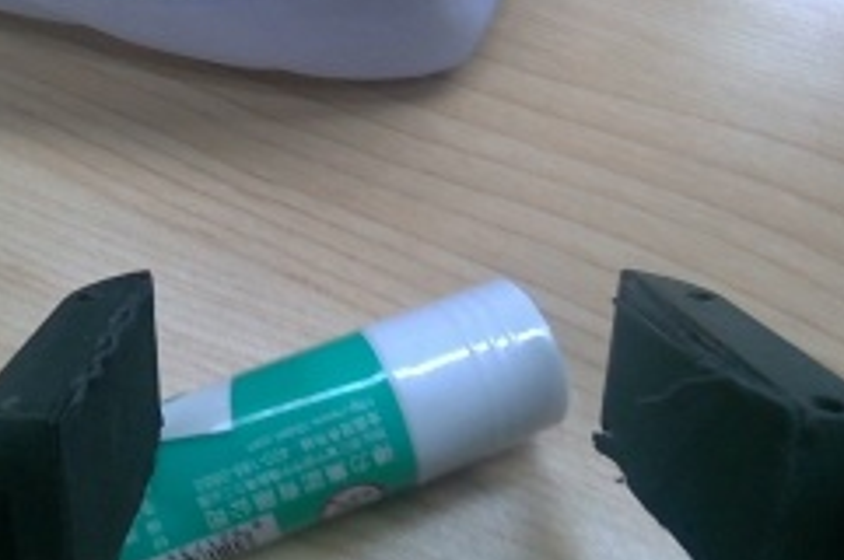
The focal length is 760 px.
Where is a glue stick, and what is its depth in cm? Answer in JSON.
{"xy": [337, 428], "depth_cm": 11.1}
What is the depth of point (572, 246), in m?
0.152
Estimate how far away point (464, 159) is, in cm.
16.6
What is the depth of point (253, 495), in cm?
11.2
